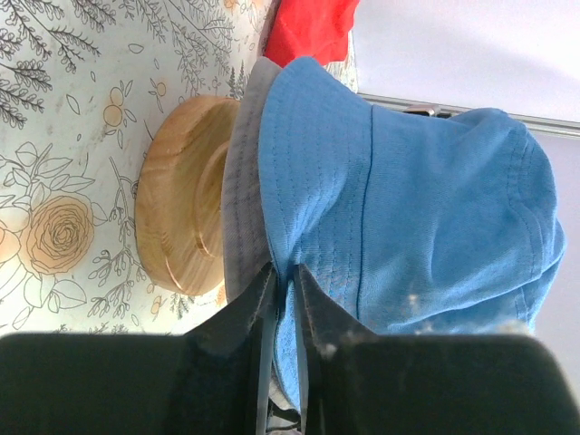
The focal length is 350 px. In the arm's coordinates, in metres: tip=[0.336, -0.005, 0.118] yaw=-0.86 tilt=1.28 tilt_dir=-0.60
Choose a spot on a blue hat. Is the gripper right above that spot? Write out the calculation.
Blue hat: pixel (420, 217)
Where the gripper would land: (78, 220)
Offset right in the picture ≈ 0.046 m
Offset up in the picture ≈ 0.006 m
Picture right, in the arm's axes = (cos(yaw), sin(yaw)) = (cos(-0.86), sin(-0.86)) = (0.652, -0.758)
Picture up, in the arm's axes = (-sin(yaw), cos(yaw)) = (0.758, 0.652)
Move = offset right * picture right + offset up * picture up = 0.046 * (0.652, -0.758) + 0.006 * (0.758, 0.652) = (0.035, -0.031) m
New position = tip + move = (0.336, -0.005) + (0.035, -0.031) = (0.371, -0.036) m
Length of the move = sqrt(0.035^2 + (-0.031)^2) = 0.047 m
Lined up (within 0.02 m)? 0.047 >= 0.02, so no
